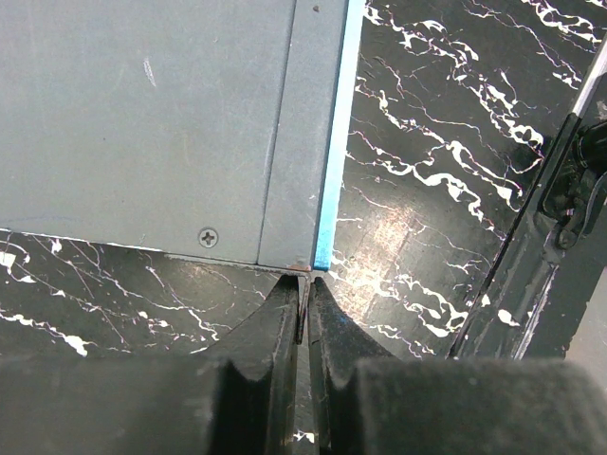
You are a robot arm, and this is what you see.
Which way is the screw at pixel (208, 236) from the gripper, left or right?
left
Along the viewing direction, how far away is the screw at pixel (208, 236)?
approx. 0.113 m
